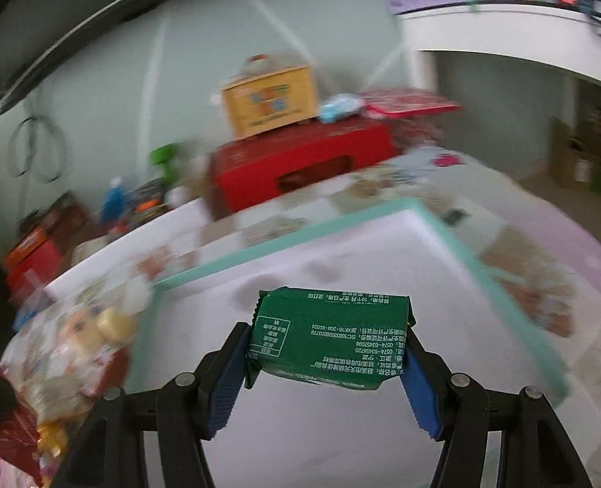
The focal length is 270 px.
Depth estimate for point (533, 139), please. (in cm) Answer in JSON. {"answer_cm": 88.2}
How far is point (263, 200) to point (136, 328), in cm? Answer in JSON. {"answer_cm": 29.5}
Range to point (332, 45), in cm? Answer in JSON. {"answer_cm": 55.9}
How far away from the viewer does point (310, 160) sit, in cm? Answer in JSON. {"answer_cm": 46.2}
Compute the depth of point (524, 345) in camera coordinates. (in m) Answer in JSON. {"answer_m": 0.120}
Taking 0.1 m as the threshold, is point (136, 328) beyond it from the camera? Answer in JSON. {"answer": true}
